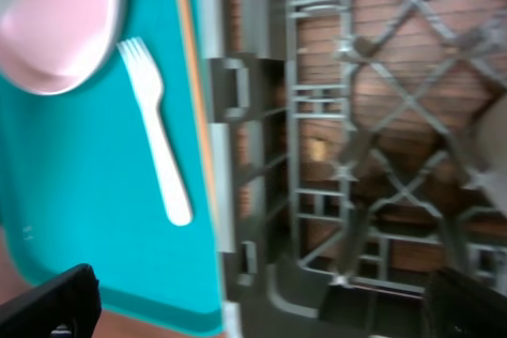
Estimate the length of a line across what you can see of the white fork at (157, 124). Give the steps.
Real size ≈ 16.1 cm
Endpoints: (133, 39), (186, 224)
Apparent size = √((186 − 133)² + (224 − 39)²) = 192 px
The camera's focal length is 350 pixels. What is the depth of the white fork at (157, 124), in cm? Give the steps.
Depth = focal length × real size ÷ apparent size = 350 × 16.1 ÷ 192 = 29.3 cm
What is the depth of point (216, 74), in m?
0.159
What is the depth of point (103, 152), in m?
0.329
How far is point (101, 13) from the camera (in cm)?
28.7
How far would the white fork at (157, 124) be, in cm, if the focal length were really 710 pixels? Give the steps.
Depth = focal length × real size ÷ apparent size = 710 × 16.1 ÷ 192 = 59.5 cm
